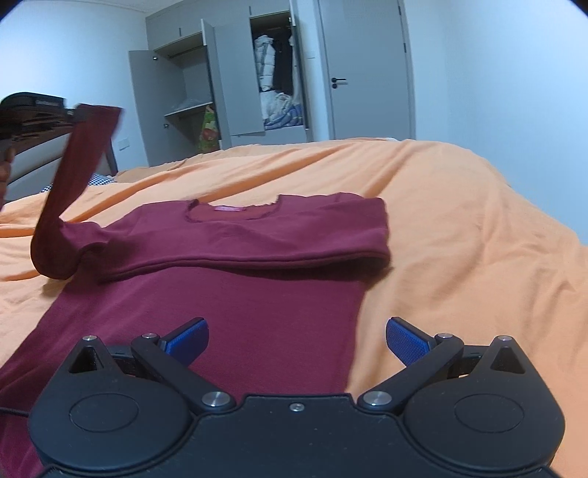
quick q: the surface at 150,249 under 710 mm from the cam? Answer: Yep
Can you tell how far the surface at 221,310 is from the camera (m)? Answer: Approximately 0.223 m
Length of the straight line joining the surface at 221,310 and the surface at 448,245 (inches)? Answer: Approximately 9.8 in
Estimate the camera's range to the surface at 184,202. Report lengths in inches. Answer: Approximately 18.4 in
